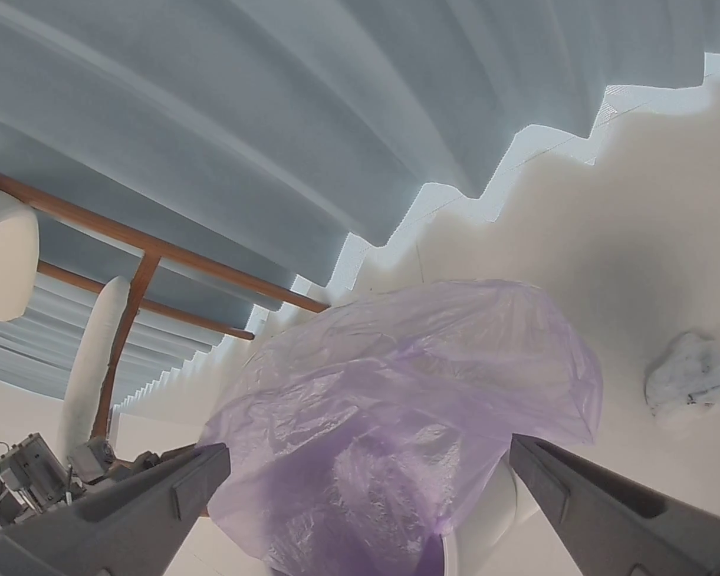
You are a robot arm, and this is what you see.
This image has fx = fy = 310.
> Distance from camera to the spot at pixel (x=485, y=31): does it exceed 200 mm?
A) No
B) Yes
B
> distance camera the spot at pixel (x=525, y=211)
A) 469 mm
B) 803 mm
A
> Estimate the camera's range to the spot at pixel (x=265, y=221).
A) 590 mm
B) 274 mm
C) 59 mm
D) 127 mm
A
